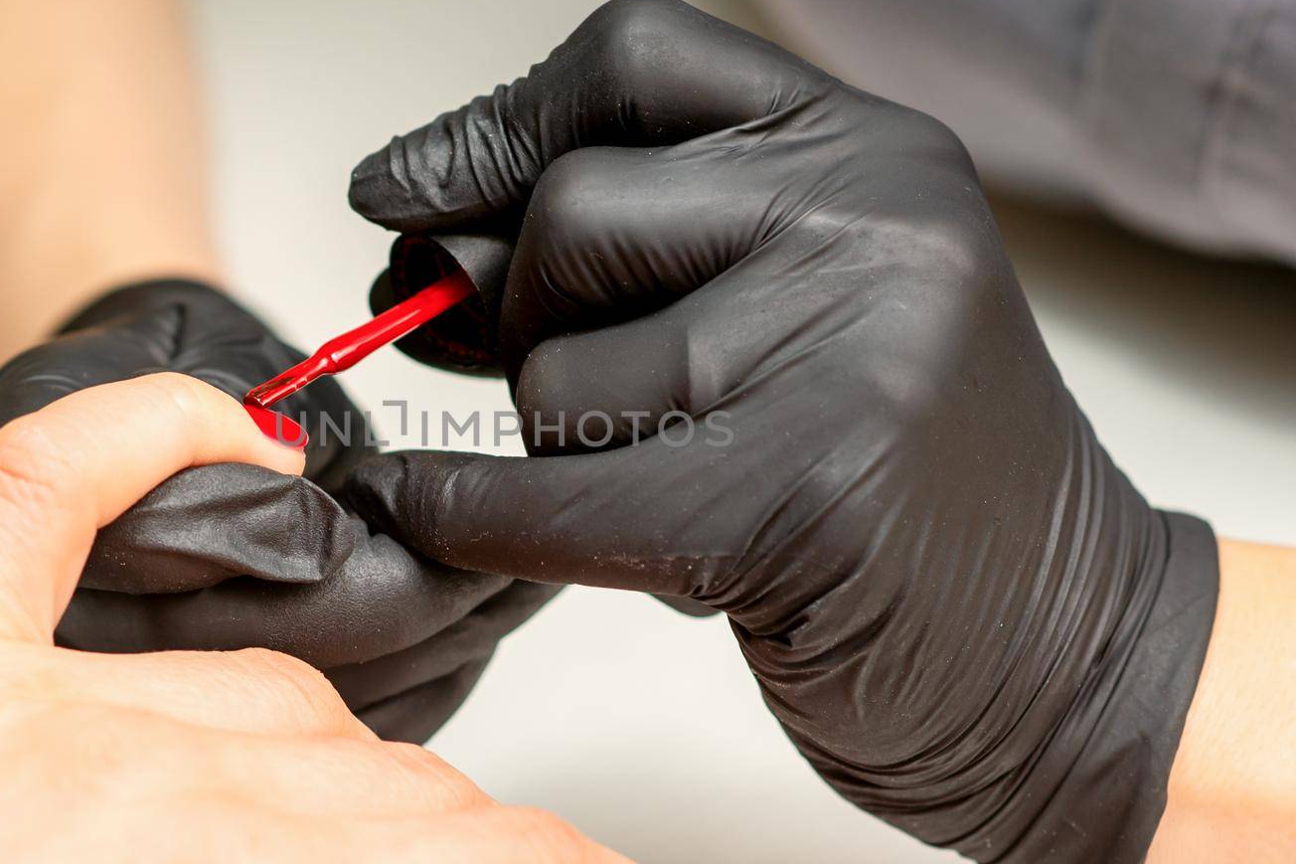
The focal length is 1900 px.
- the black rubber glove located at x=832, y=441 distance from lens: 26 cm
